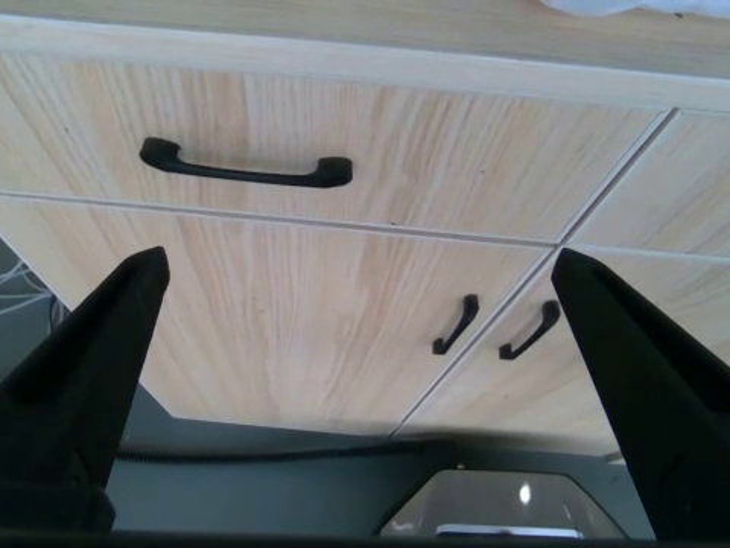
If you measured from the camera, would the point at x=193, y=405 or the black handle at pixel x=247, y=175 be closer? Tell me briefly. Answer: The black handle at pixel x=247, y=175 is nearer the lens.
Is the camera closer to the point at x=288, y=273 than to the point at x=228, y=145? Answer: no
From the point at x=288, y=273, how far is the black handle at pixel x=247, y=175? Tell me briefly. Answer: Looks like 5.5 inches.
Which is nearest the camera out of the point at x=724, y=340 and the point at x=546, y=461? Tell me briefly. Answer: The closer one is the point at x=724, y=340.
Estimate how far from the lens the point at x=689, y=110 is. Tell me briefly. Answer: 10.4 inches, roughly.
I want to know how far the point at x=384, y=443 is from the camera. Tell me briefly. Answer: The camera is 38.3 inches from the point at x=384, y=443.
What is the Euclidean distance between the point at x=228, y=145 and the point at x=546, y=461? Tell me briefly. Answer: Around 38.6 inches, point to point.
